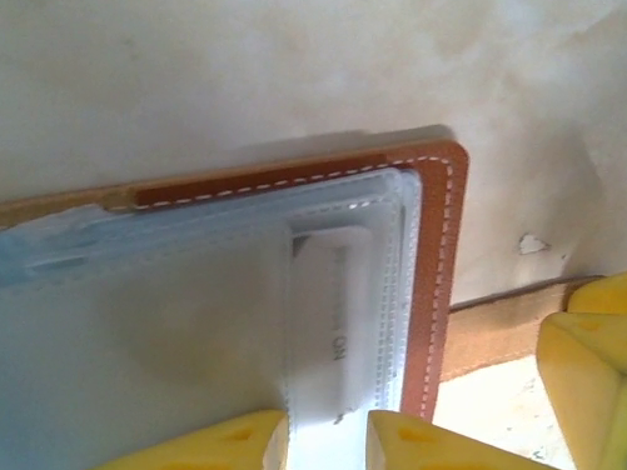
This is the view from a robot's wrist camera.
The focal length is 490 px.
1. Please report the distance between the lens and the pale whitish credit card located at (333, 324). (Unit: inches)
About 3.5 in.
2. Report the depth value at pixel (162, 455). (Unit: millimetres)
About 70 mm.
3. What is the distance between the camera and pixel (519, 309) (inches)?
About 4.8 in.
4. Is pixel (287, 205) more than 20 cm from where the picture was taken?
Nope.
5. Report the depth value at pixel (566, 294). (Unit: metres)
About 0.128 m.
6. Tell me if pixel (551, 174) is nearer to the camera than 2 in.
Nope.
